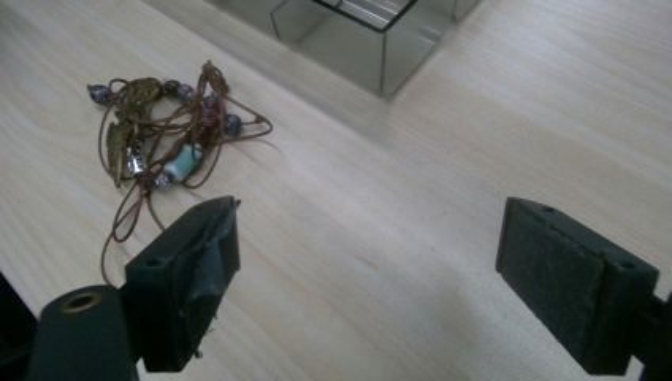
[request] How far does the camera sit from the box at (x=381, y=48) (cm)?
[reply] approx. 12 centimeters
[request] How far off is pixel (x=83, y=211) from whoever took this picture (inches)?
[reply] approx. 6 inches
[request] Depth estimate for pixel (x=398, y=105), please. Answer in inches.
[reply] approx. 6 inches
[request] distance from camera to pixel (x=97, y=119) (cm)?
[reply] approx. 17 centimeters
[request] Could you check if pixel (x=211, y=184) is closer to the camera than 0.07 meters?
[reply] no
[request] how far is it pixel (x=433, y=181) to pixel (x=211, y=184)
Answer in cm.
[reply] approx. 10 centimeters
